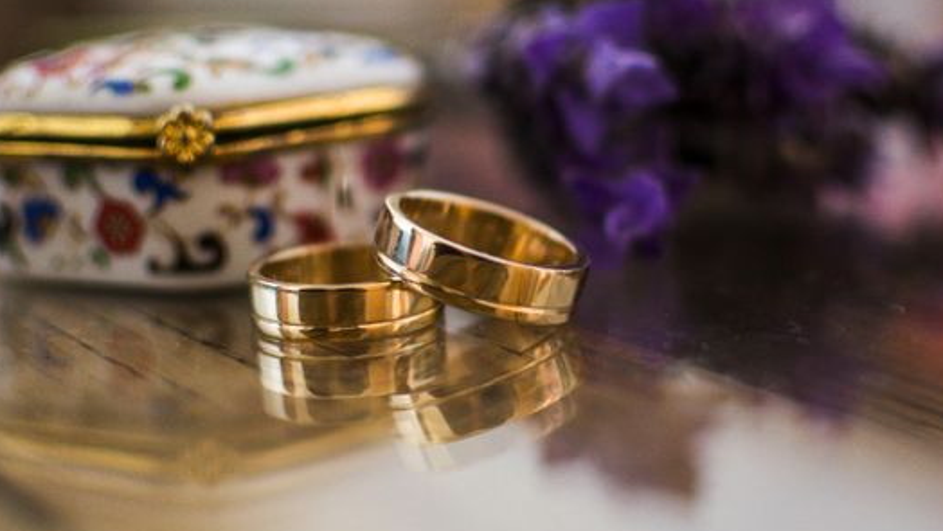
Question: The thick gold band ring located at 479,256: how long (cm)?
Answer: about 2.3 cm

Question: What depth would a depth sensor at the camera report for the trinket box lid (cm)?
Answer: about 23.6 cm

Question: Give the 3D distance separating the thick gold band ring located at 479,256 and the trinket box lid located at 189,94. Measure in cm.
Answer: about 4.3 cm

